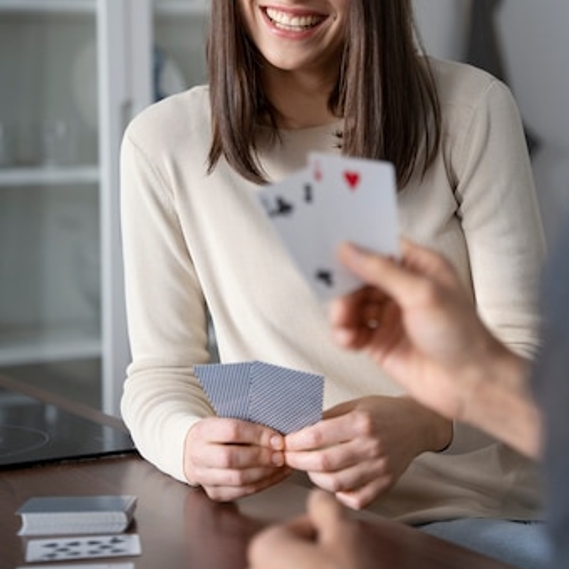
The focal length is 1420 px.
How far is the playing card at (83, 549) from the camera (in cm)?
137.4
